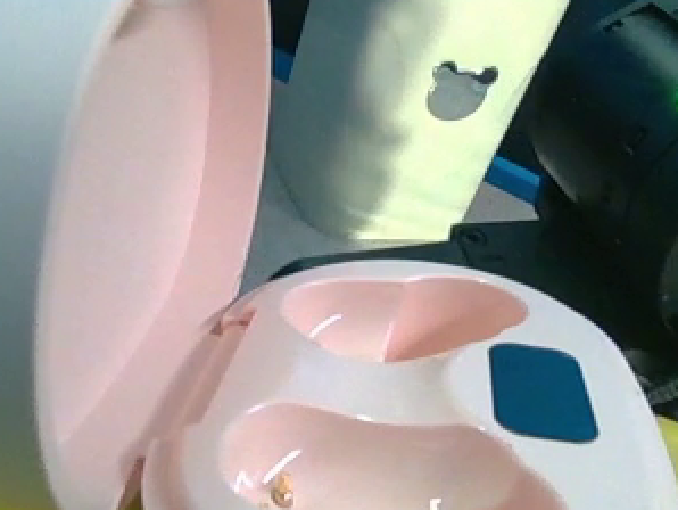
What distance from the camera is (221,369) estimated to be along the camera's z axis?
0.086 metres

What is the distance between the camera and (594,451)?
76mm

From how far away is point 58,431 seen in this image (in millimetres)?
70

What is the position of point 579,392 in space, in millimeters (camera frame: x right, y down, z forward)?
(23, 13, 83)

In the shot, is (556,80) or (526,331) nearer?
(526,331)

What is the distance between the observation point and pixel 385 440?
0.254ft

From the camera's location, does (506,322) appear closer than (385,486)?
No

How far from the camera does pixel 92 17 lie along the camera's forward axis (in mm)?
61

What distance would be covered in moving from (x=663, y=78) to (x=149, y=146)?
5.37 inches

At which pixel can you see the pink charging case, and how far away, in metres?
(415,479), 0.076 metres

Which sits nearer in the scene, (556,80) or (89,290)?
(89,290)

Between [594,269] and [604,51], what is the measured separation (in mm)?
55

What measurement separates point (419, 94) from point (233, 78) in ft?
1.411

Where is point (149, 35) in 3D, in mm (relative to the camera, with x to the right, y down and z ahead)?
(-18, -21, 84)

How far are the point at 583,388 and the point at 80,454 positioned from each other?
0.147 ft

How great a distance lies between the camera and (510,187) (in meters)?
0.742

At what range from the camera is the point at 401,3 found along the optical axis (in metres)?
0.487

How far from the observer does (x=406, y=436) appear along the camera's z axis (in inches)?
3.05
